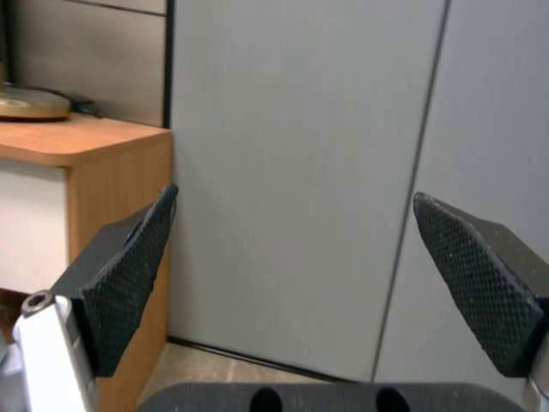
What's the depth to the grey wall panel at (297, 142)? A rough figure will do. Approximately 592 millimeters
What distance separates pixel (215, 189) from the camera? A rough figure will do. Approximately 631 millimeters
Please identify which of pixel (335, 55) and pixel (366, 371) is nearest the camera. Pixel (335, 55)
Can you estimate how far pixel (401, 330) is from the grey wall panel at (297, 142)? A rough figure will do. Approximately 404 millimeters
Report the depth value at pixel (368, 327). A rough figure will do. Approximately 650 millimeters
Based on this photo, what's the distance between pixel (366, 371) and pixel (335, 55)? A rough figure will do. Approximately 550 millimeters
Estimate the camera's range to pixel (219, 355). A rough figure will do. Approximately 713 millimeters
